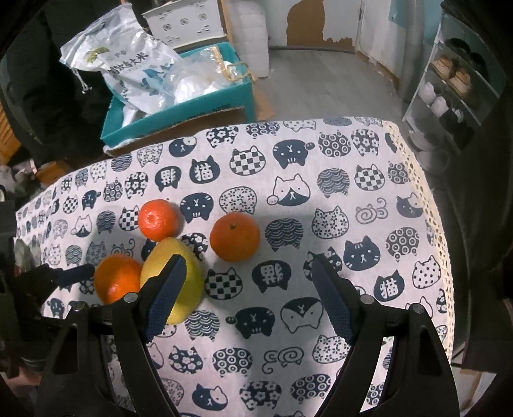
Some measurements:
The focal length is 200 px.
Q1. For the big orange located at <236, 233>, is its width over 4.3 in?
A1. No.

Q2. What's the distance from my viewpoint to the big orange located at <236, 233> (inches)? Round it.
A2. ~7 in.

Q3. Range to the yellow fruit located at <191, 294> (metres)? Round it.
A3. ~0.16 m.

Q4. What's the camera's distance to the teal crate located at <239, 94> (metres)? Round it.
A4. ~0.35 m.

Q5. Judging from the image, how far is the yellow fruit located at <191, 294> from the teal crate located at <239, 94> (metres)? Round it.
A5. ~0.36 m.

